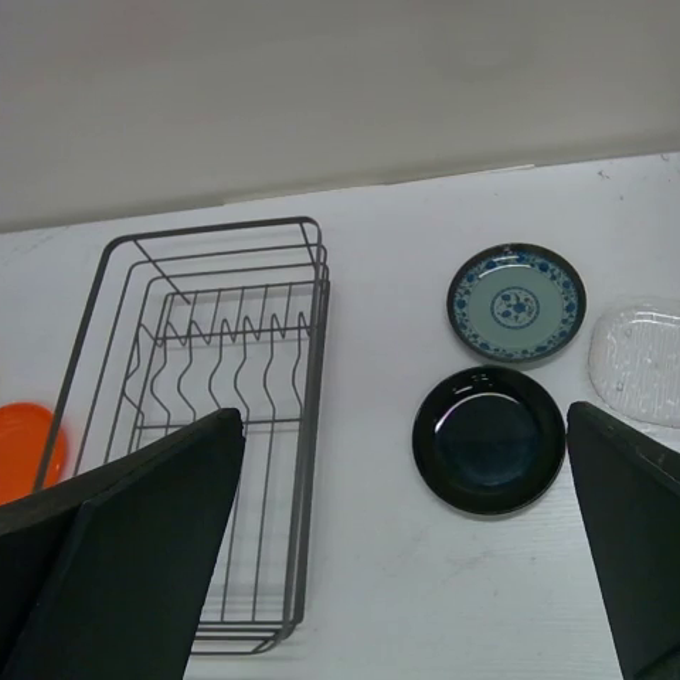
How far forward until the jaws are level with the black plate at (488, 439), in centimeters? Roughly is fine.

Approximately 20 cm

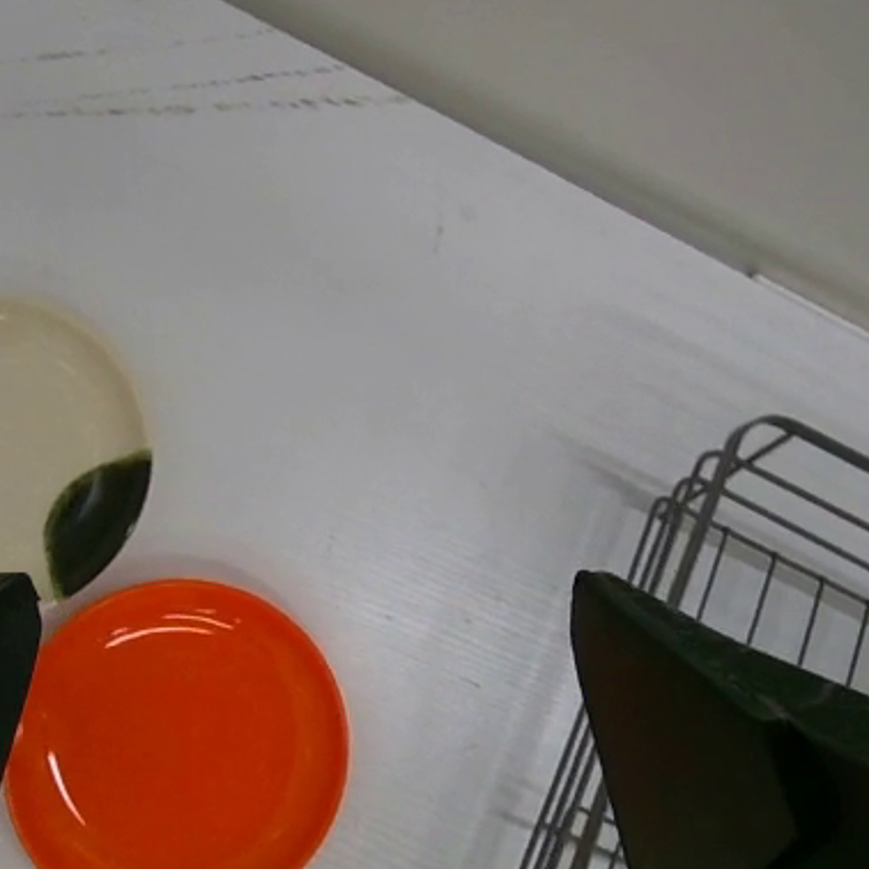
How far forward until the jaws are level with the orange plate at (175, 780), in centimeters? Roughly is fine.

Approximately 7 cm

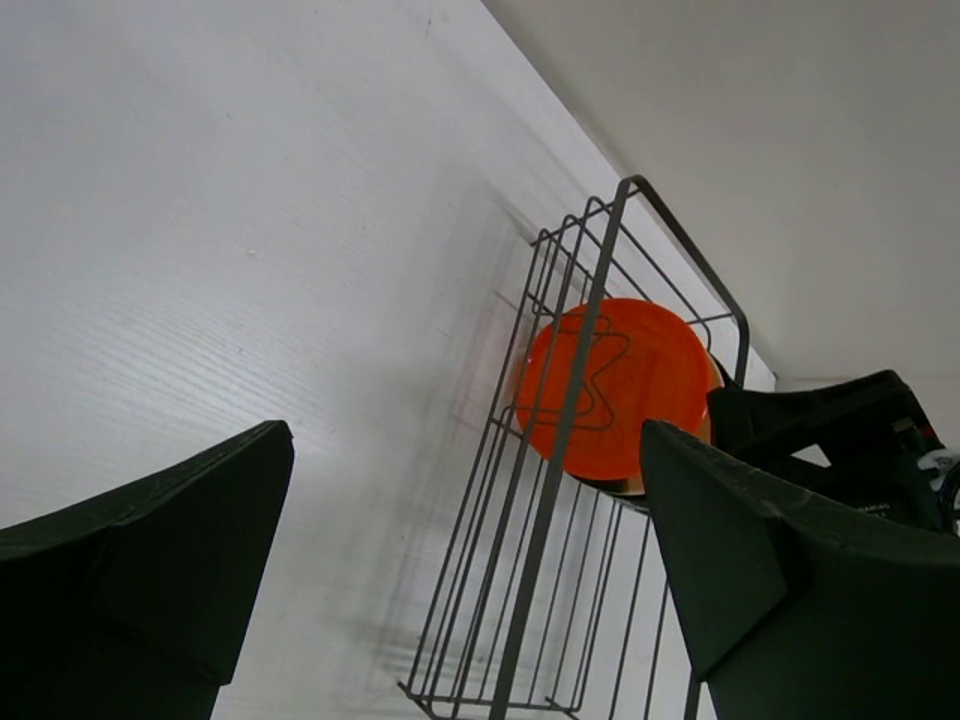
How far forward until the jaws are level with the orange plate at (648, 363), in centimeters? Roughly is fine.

Approximately 20 cm

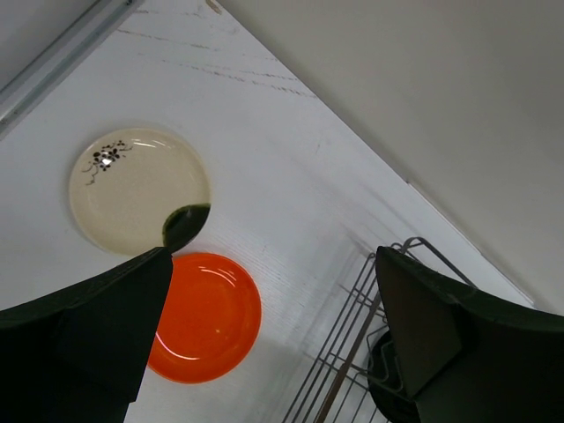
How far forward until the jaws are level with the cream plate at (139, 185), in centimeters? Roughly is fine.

Approximately 20 cm

